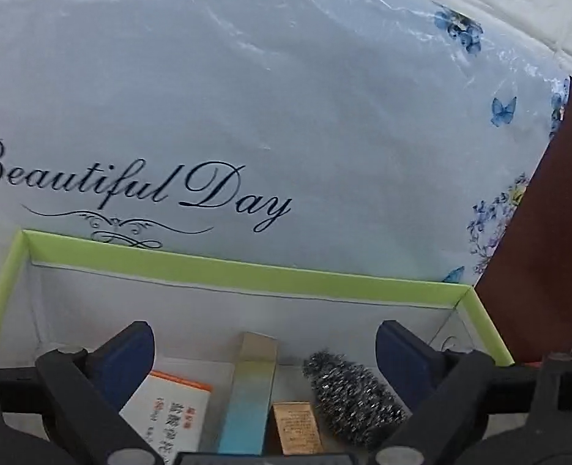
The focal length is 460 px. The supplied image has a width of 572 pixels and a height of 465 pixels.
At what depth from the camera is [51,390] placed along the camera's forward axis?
0.08 metres

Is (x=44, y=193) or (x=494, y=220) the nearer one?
(x=44, y=193)

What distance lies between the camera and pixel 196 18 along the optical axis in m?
0.17

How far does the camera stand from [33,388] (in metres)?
0.08

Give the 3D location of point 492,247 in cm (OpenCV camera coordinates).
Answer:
(14.1, 1.1, 28.8)

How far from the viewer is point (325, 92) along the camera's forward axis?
0.20 metres

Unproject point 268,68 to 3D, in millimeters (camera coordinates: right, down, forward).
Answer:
(-7, -72, 191)

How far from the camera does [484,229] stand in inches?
10.86

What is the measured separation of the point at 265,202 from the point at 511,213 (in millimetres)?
167

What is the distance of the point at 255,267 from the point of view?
9.65 inches

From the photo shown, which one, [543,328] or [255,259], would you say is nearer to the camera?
[255,259]

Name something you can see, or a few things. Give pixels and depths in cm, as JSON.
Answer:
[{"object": "teal carton", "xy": [249, 400], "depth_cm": 23.4}, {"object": "green box", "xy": [252, 271], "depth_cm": 24.6}]

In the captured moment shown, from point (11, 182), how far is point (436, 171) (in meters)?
0.22

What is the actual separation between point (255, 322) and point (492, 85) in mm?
191

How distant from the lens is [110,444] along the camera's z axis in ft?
0.21

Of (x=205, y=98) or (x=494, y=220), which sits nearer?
(x=205, y=98)

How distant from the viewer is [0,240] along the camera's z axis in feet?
0.69

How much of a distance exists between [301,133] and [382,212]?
0.07 meters
